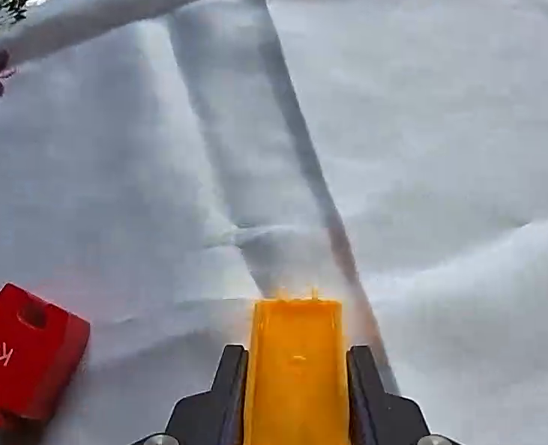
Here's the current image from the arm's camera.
- i need the depth for the white cloth at pixel (456, 177)
Measure in mm. If it isn't there, say "skip".
- 150mm
- Where in the image do you see a red block, and how far from the camera (in mm)? If it isn't there, say "skip".
- (25, 360), 120mm
